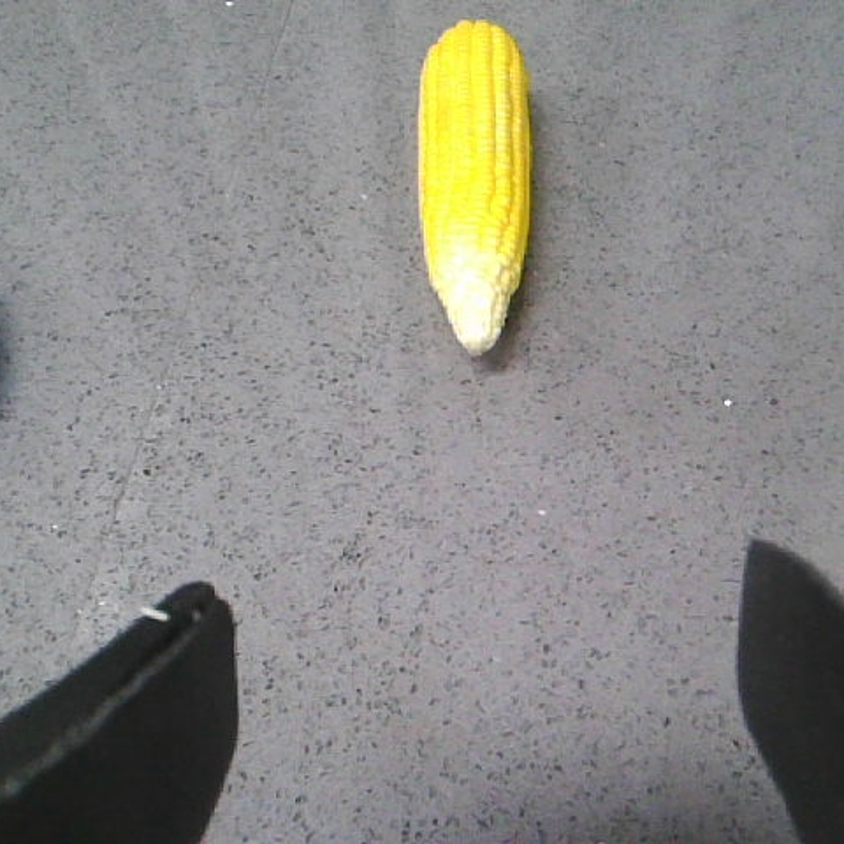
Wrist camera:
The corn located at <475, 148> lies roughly 27.5 cm from the fingertips.
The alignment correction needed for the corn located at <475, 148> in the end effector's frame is 0.5 cm to the left and 4.3 cm up.
